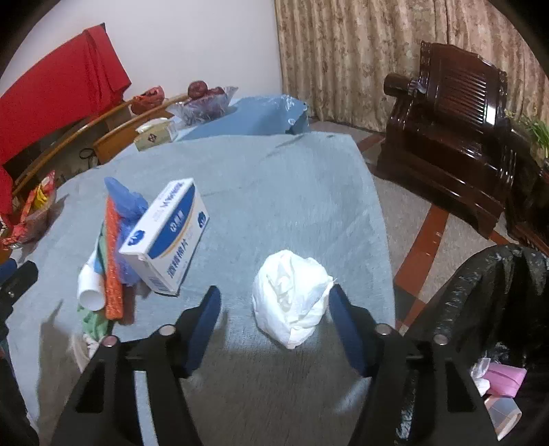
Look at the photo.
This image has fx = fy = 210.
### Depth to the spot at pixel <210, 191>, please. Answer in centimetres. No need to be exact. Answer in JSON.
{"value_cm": 28}

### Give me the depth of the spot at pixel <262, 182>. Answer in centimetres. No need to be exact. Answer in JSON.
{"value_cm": 27}

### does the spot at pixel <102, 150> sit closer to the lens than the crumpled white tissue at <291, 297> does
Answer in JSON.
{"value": false}

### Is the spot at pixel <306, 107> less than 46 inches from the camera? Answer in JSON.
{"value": true}

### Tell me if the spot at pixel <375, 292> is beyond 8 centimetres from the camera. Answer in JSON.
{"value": true}

